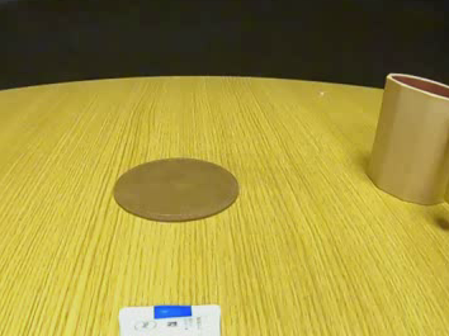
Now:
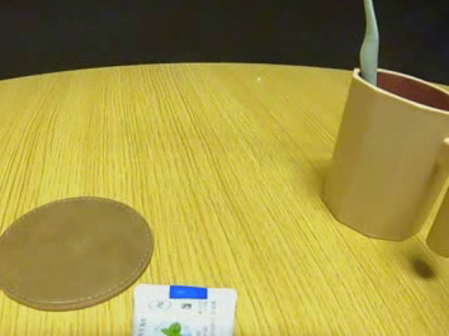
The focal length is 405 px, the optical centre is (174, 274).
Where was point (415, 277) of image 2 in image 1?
[438, 228]
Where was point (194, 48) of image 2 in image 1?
[269, 65]
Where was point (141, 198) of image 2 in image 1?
[227, 162]
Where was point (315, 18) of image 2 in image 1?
[371, 45]
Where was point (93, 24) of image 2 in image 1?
[185, 38]
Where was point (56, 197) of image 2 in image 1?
[162, 157]
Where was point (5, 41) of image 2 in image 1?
[109, 45]
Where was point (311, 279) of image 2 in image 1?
[356, 220]
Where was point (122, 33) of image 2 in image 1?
[209, 48]
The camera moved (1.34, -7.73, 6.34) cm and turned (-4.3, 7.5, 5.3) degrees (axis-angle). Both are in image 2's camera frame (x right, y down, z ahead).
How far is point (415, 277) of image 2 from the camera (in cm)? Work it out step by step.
In image 1: (438, 228)
Lens distortion: too large to triangulate
Depth ~ 21.4 cm
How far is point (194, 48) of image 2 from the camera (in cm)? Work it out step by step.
In image 1: (269, 65)
Lens distortion: too large to triangulate
Depth ~ 44.4 cm
